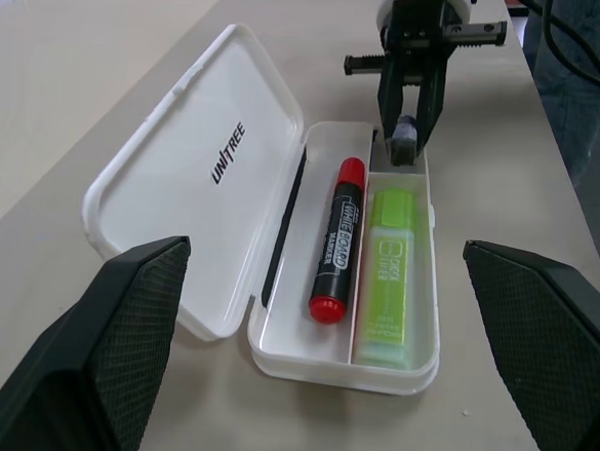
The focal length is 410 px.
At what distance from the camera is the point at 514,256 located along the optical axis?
8.5cm

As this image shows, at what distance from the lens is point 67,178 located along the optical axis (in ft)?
1.062

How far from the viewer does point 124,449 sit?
6.6 centimetres

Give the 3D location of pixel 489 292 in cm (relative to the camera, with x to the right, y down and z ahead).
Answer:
(4.3, 1.5, 9.2)

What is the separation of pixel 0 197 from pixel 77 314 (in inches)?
12.54

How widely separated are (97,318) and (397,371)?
0.446ft

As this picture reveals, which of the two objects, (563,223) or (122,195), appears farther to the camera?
(563,223)

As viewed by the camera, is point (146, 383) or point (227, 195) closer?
point (146, 383)

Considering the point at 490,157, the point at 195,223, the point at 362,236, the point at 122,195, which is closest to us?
the point at 122,195

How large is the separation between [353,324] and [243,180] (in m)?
0.101

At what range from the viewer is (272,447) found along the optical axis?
0.171 meters

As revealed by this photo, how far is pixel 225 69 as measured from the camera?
0.239 metres

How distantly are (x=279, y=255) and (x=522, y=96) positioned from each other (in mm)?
262

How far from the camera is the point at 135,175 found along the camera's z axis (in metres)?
0.163

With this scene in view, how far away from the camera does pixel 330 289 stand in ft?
0.658

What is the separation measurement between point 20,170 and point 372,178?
293 millimetres

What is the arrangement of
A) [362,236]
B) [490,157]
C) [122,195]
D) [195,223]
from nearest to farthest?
[122,195]
[195,223]
[362,236]
[490,157]

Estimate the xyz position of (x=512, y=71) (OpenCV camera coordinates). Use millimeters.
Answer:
(198, -144, 374)

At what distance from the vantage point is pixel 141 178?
16.5cm

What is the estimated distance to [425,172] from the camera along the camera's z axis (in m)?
0.265

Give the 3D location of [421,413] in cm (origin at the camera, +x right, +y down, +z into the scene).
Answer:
(5.3, 8.2, 17.6)

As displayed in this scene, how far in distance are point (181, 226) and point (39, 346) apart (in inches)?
4.73

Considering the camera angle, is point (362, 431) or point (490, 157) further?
point (490, 157)
